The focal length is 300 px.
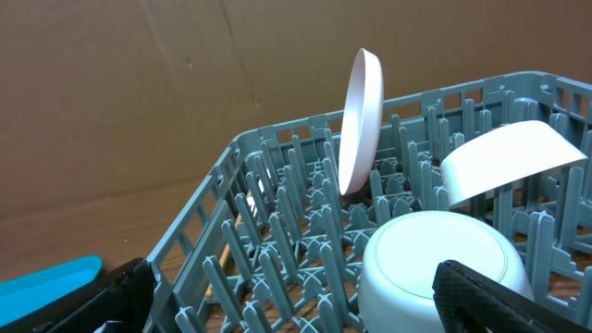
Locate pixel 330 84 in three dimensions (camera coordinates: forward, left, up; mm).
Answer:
(568, -71, 153)

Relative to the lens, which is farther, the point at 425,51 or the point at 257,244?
the point at 425,51

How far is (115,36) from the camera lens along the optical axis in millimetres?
565

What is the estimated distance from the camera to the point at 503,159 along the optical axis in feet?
0.84

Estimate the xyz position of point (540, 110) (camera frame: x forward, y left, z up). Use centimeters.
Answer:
(43.8, -36.5, 8.1)

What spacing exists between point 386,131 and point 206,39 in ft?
1.20

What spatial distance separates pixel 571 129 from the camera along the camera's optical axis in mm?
380

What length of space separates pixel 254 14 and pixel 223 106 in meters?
0.18

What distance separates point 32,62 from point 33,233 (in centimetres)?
36.6

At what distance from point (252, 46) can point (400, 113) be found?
28.9 cm

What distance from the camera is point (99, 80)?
60.6cm

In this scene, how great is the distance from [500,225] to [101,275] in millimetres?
521

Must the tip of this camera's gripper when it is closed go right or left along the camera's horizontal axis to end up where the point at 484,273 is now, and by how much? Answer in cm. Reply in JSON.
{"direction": "right", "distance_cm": 11.2}

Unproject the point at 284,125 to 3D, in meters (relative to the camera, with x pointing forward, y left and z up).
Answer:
(0.502, 0.015, 0.067)

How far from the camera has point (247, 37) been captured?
0.55 m

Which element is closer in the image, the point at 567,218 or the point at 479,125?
the point at 567,218

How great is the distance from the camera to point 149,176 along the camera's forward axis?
0.69 meters

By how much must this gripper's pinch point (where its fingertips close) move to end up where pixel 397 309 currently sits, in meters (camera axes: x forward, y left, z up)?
(0.088, -0.064, -0.054)

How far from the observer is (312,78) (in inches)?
22.26

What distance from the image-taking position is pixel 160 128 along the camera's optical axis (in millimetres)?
639

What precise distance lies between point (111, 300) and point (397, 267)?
17.4 cm

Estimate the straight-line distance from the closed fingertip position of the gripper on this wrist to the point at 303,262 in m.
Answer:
0.26

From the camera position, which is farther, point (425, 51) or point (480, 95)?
point (425, 51)

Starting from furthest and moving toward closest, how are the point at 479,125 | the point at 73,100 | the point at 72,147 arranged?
the point at 72,147, the point at 73,100, the point at 479,125

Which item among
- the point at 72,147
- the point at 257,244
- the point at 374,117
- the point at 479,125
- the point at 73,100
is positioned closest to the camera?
the point at 374,117

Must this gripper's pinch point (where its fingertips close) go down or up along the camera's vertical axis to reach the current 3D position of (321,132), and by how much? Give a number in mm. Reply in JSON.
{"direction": "up", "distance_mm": 88}

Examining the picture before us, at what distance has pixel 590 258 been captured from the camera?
0.882ft
